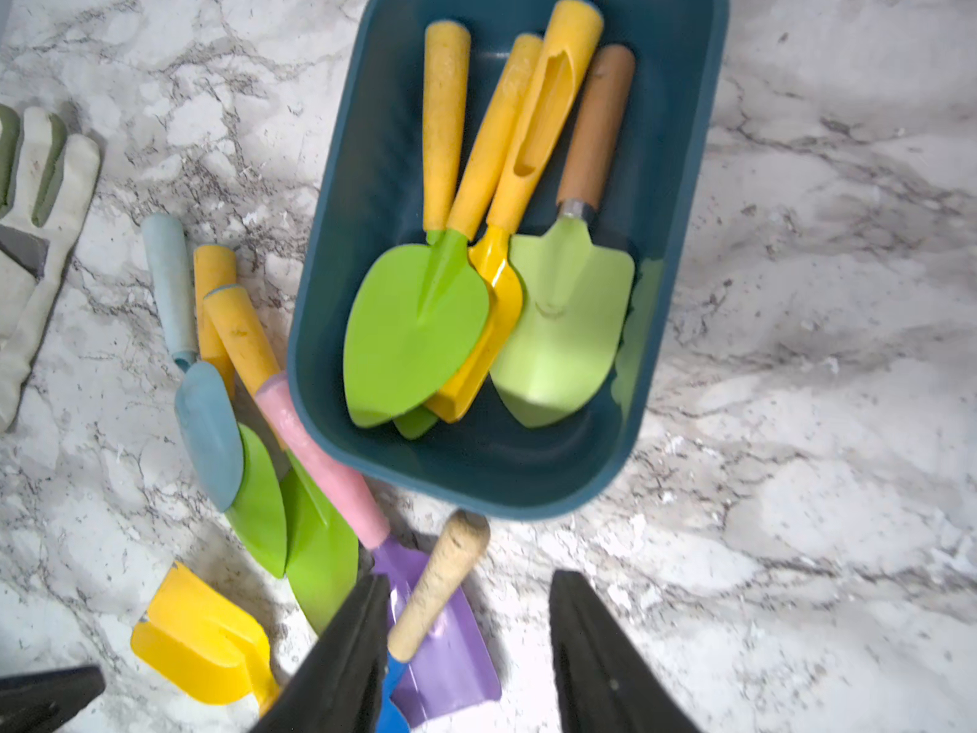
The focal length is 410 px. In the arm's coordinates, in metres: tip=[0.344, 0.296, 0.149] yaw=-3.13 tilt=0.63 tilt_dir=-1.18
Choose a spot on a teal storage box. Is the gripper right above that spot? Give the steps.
Teal storage box: pixel (503, 470)
Going straight down, the gripper lands at: (509, 522)
Error right in the picture ≈ -0.010 m
Error up in the picture ≈ 0.014 m
Picture right, in the arm's axes = (cos(yaw), sin(yaw)) = (cos(-3.13), sin(-3.13)) = (-1.000, -0.012)
Picture up, in the arm's axes = (-sin(yaw), cos(yaw)) = (0.012, -1.000)
Move = error right × picture right + error up × picture up = -0.010 × (-1.000, -0.012) + 0.014 × (0.012, -1.000) = (0.010, -0.014) m
Target = tip + move = (0.344, 0.296) + (0.010, -0.014) = (0.354, 0.282) m
Distance to move = √(0.010² + (-0.014)²) = 0.017 m
Lined up (within 0.02 m)? 0.017 < 0.02, so yes
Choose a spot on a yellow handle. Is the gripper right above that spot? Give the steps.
Yellow handle: pixel (556, 55)
Going straight down, the gripper lands at: (509, 522)
Error right in the picture ≈ 0.021 m
Error up in the picture ≈ 0.200 m
Picture right, in the arm's axes = (cos(yaw), sin(yaw)) = (cos(-3.13), sin(-3.13)) = (-1.000, -0.012)
Picture up, in the arm's axes = (-sin(yaw), cos(yaw)) = (0.012, -1.000)
Move = error right × picture right + error up × picture up = 0.021 × (-1.000, -0.012) + 0.200 × (0.012, -1.000) = (-0.019, -0.200) m
Target = tip + move = (0.344, 0.296) + (-0.019, -0.200) = (0.325, 0.096) m
Distance to move = √((-0.019)² + (-0.200)²) = 0.201 m
Lined up (within 0.02 m)? 0.201 ≥ 0.02, so no
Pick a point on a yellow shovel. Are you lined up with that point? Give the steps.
Yellow shovel: pixel (544, 116)
Going straight down, the gripper lands at: (509, 522)
Error right in the picture ≈ 0.015 m
Error up in the picture ≈ 0.181 m
Picture right, in the arm's axes = (cos(yaw), sin(yaw)) = (cos(-3.13), sin(-3.13)) = (-1.000, -0.012)
Picture up, in the arm's axes = (-sin(yaw), cos(yaw)) = (0.012, -1.000)
Move = error right × picture right + error up × picture up = 0.015 × (-1.000, -0.012) + 0.181 × (0.012, -1.000) = (-0.013, -0.181) m
Target = tip + move = (0.344, 0.296) + (-0.013, -0.181) = (0.331, 0.115) m
Distance to move = √((-0.013)² + (-0.181)²) = 0.181 m
Lined up (within 0.02 m)? 0.181 ≥ 0.02, so no
